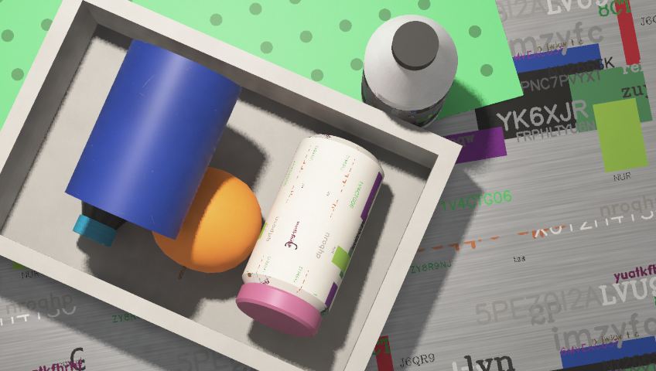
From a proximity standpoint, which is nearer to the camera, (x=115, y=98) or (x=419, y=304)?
(x=115, y=98)

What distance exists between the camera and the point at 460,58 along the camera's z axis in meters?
1.136

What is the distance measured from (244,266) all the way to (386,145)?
0.138 meters

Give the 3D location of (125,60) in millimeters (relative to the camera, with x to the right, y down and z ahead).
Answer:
(-134, -83, 996)

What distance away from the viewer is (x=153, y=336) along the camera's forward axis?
43.76 inches

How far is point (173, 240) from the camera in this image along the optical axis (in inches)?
41.22

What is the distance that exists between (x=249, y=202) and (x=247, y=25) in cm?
15.6

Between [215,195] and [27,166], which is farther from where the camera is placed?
[27,166]

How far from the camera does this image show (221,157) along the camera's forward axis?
1.123 metres

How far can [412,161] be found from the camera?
112.3cm

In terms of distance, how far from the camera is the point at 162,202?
0.978m

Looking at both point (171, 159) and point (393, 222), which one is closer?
point (171, 159)

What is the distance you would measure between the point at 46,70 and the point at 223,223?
0.546ft

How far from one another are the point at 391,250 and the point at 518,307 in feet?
0.338

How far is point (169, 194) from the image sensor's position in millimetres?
980

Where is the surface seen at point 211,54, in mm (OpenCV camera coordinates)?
(-82, -92, 1060)

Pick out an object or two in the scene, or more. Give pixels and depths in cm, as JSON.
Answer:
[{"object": "mug", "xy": [154, 138], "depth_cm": 97.1}]

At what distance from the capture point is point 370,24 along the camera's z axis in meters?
1.140
